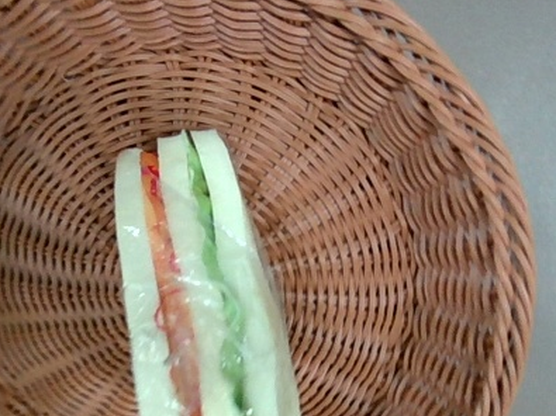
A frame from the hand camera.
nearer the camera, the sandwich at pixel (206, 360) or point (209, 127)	sandwich at pixel (206, 360)
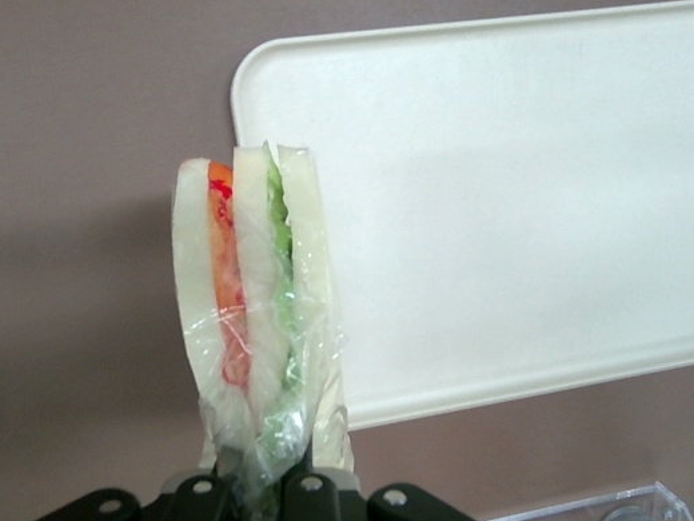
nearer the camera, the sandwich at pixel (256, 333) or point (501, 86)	sandwich at pixel (256, 333)
